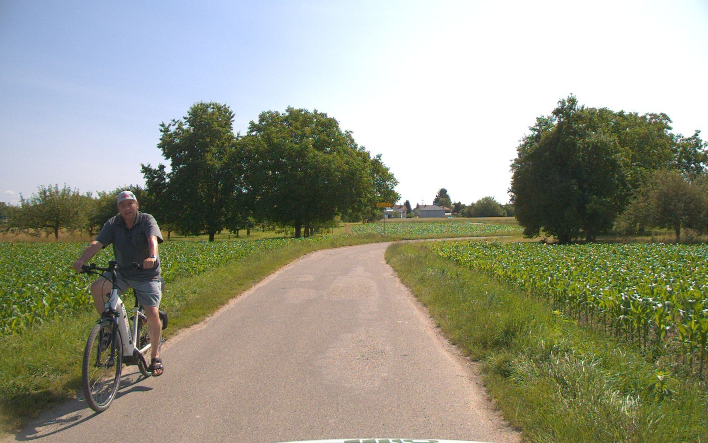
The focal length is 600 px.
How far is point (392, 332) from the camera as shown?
818 cm

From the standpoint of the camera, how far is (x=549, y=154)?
42220mm

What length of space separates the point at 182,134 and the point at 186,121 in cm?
250

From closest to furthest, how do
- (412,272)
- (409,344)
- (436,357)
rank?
(436,357), (409,344), (412,272)

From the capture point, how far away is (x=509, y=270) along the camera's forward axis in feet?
55.3

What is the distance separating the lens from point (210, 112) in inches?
2321

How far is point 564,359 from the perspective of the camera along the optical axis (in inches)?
211

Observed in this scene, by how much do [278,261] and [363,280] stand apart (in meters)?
6.97

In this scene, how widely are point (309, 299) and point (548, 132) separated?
121ft

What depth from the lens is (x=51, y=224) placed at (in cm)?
5792

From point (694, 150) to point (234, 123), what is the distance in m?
47.2

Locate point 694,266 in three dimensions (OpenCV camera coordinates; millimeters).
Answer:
(10500, 1464, 18706)

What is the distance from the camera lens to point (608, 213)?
4273 centimetres

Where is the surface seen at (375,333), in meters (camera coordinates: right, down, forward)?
(0.21, 1.50, 8.14)

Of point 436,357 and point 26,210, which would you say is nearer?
point 436,357

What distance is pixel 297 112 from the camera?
60.5 m

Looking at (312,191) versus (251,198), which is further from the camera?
(251,198)

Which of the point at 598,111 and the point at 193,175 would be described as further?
the point at 193,175

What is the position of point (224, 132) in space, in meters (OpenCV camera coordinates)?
(-13.27, -7.95, 58.22)

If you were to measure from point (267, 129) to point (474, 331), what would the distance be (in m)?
54.6

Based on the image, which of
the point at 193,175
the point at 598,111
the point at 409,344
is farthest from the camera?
the point at 193,175

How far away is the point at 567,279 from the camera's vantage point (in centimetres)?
1279

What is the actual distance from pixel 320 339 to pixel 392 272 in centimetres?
1007
